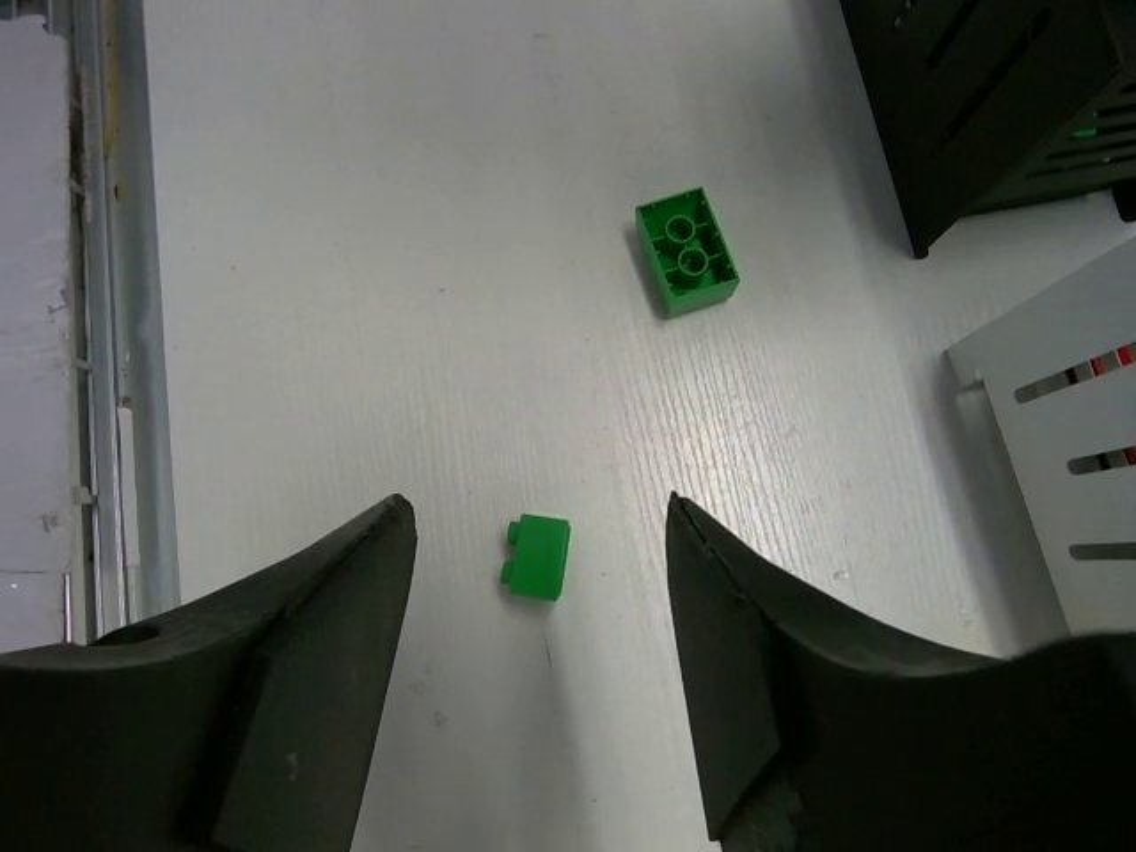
Please estimate the real-world length of the small green lego at (538,554), taking its longest visible dimension. I need it in centimetres.
3.3 centimeters
Jaw opening for the small green lego at (538,554) in centimetres?
2.2 centimeters
What is the depth value of the small green lego at (538,554) in centimetres?
27.3 centimeters
Measure the larger green lego at (687,249) to the small green lego at (538,554), straight line. I need it in centimetres.
14.6 centimeters
